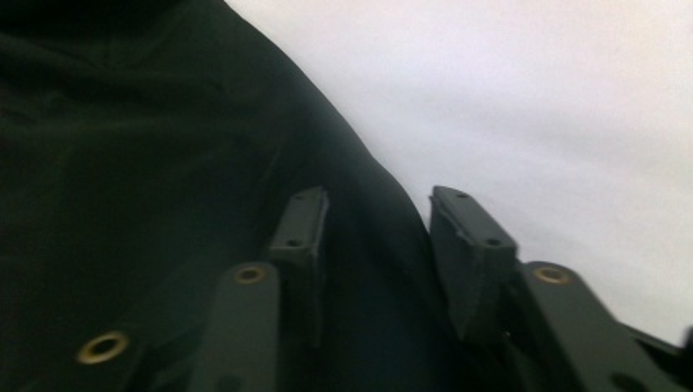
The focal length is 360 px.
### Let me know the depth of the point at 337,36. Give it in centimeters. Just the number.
16.1

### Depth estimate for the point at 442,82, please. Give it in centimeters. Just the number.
14.2

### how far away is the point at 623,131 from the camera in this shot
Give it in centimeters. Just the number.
12.4

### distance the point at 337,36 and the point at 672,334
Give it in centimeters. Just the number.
15.7

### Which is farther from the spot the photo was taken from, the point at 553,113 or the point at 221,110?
point at 221,110

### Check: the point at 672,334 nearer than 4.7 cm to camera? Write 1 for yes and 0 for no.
0

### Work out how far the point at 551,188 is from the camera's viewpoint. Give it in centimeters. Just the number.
12.0

